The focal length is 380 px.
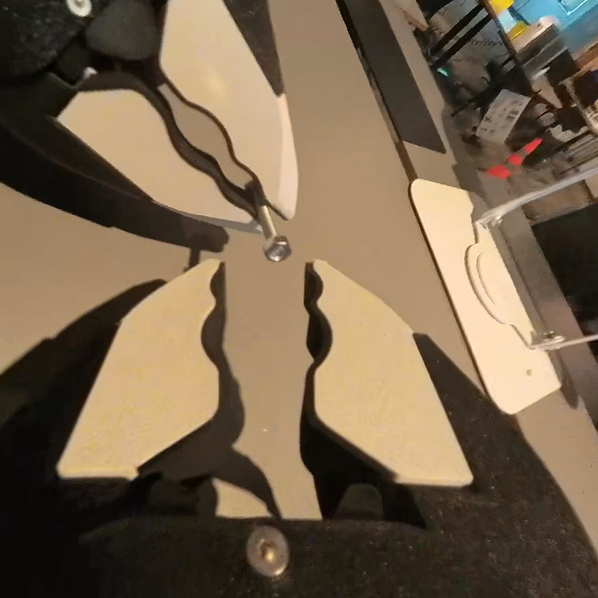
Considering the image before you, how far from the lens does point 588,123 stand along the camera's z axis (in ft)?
15.816

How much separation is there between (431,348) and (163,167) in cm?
10.7

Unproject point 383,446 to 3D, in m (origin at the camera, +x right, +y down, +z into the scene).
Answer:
(0.014, 0.025, 0.068)

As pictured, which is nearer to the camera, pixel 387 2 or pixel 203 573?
pixel 203 573

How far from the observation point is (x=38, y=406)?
0.068 metres

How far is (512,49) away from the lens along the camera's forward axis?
350.4 centimetres

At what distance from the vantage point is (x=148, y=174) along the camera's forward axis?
131 millimetres

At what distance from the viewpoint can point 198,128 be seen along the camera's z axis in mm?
225

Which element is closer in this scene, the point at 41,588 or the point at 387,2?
the point at 41,588

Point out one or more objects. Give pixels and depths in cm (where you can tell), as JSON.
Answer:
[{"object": "nut", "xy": [276, 247], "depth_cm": 13.6}, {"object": "clear stand", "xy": [486, 304]}]

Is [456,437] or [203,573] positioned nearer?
[203,573]

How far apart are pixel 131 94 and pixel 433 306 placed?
0.893 ft

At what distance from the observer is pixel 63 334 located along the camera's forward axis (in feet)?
0.462

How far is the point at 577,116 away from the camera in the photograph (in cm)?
501.6

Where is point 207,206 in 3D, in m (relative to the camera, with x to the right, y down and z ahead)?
(-0.037, -0.037, 0.146)

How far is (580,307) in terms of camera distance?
279.2cm

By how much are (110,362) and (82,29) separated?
94 millimetres

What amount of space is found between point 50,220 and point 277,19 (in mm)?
292
